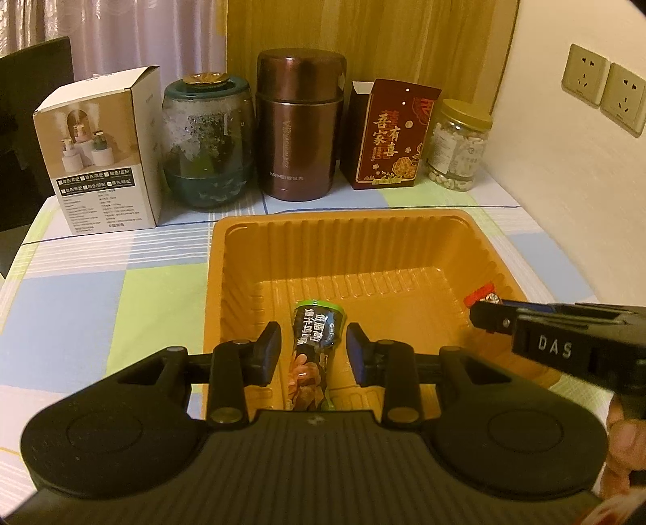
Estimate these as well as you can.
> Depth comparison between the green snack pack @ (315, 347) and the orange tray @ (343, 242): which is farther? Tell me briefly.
I'd go with the orange tray.
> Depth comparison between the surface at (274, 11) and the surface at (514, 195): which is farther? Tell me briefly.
I'd go with the surface at (514, 195).
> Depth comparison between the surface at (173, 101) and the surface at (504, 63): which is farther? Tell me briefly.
I'd go with the surface at (504, 63).
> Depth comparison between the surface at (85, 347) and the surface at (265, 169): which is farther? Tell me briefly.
I'd go with the surface at (265, 169).
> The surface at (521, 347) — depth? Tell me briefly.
I'd say 12.3 centimetres.
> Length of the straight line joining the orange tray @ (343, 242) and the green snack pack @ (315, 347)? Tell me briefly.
Around 11.1 centimetres, point to point.
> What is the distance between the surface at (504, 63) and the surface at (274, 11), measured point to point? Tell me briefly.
Around 43.5 centimetres, point to point.
